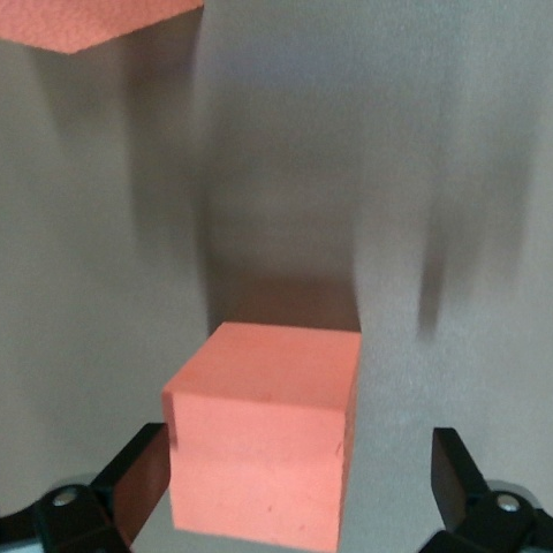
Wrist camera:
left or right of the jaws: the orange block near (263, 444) left
